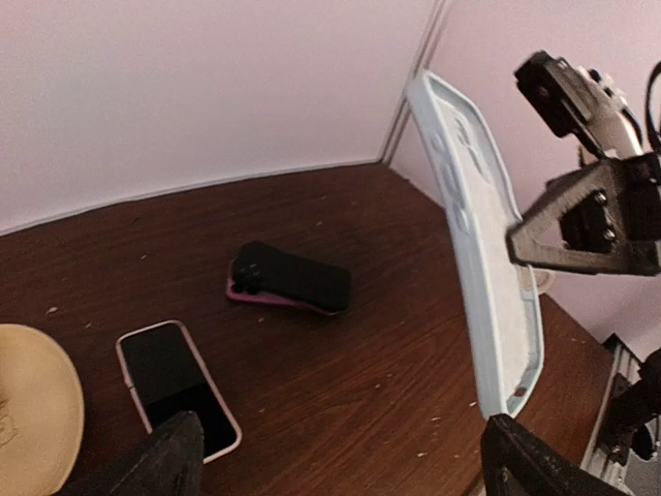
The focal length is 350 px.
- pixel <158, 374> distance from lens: 11.3 inches
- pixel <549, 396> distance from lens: 16.2 inches
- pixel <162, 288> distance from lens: 14.8 inches
